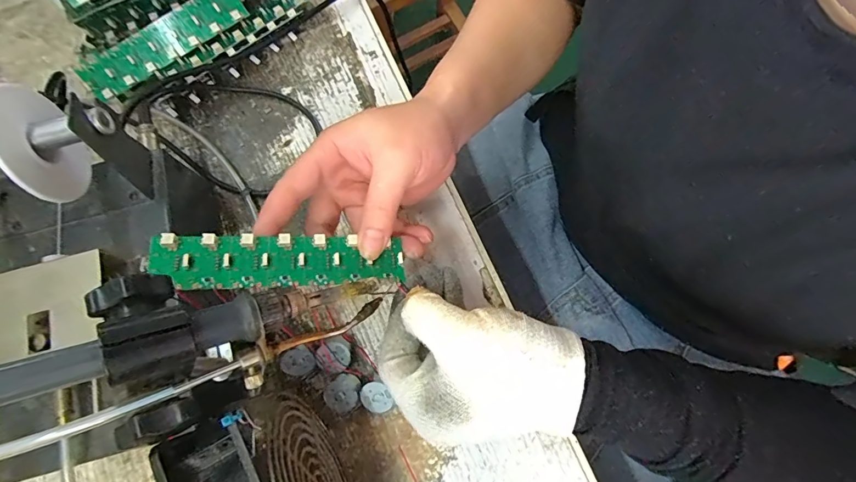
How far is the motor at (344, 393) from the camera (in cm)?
29.8
